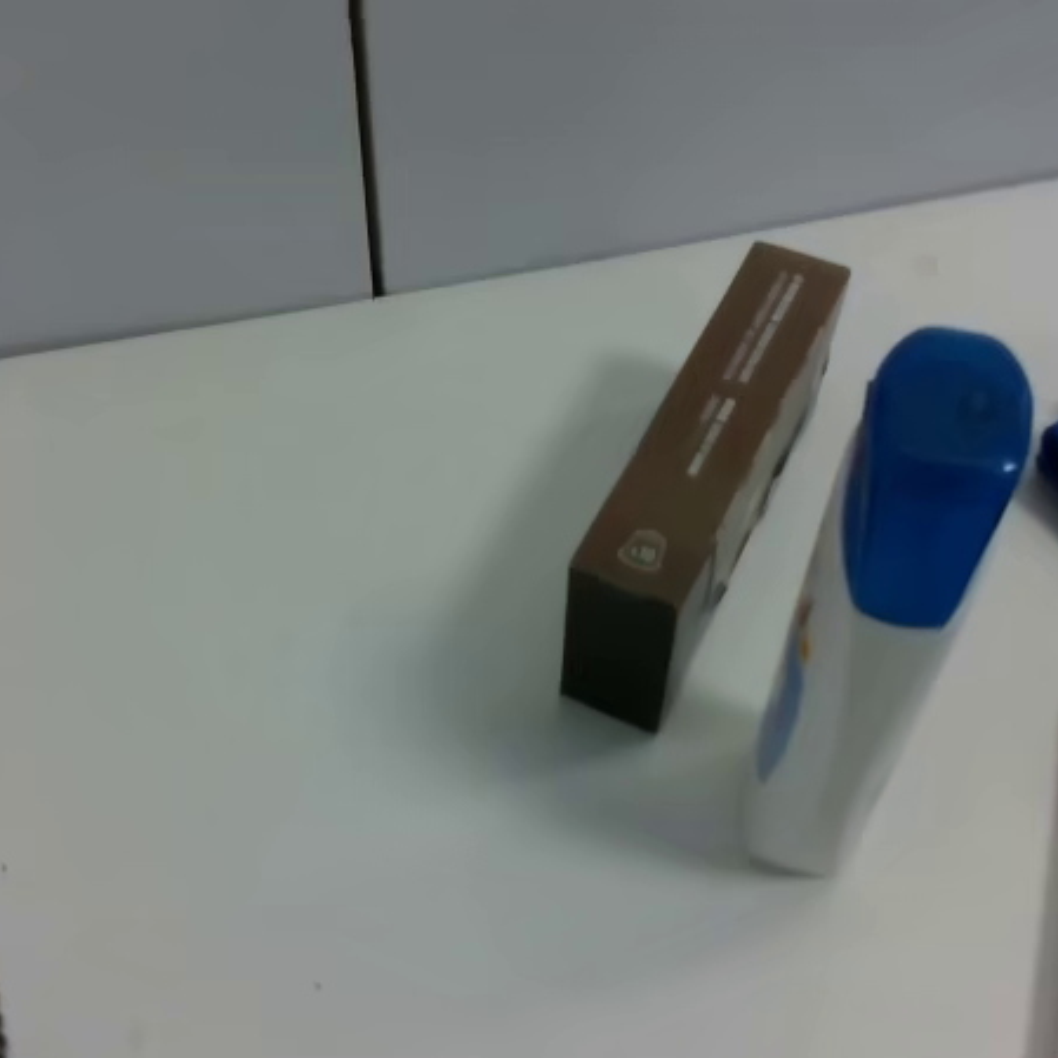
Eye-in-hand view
Which side edge of the frame is the blue cap near [946, 430] closest to: right or left?
Answer: Right
For a narrow frame that holds only half the photo, right or left, which half should go in so the blue cap near [946, 430] is included?
Answer: Right
